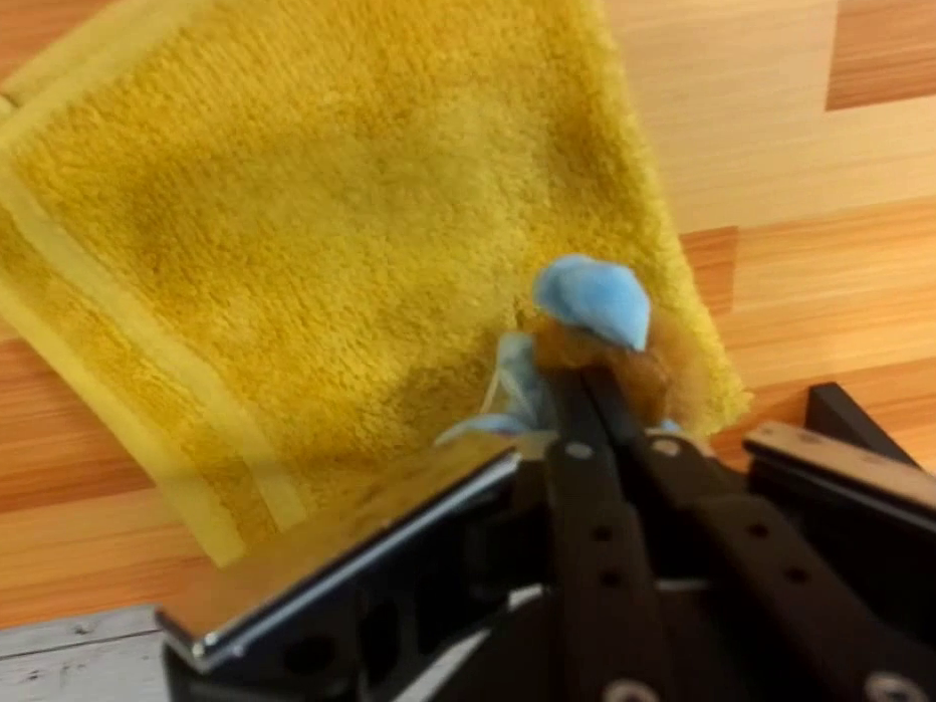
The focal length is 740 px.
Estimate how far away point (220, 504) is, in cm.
23.4
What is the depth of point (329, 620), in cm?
9.1
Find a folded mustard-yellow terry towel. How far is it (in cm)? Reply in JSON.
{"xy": [369, 231], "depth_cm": 19.8}
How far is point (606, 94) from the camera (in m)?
0.188
